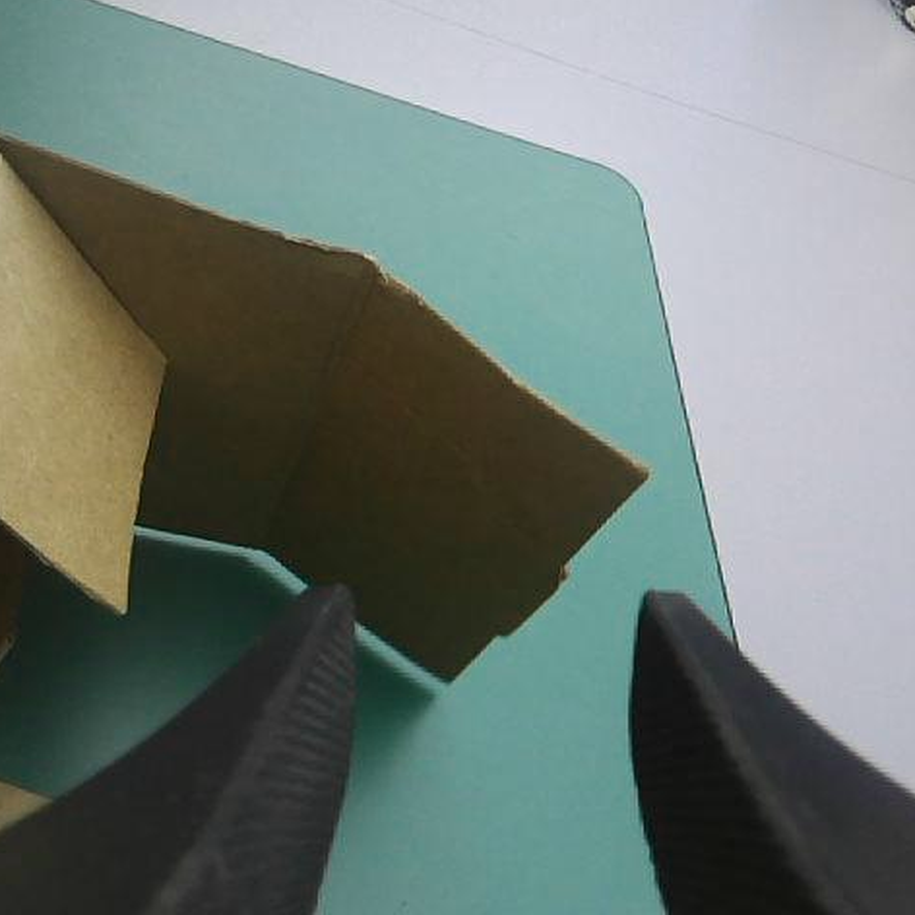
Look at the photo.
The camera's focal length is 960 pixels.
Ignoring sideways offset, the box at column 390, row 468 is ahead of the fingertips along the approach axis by 18.3 cm.
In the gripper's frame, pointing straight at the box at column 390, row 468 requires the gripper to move down.
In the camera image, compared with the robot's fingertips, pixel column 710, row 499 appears higher.
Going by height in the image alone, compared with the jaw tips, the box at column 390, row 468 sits higher.
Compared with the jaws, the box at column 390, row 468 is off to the left.
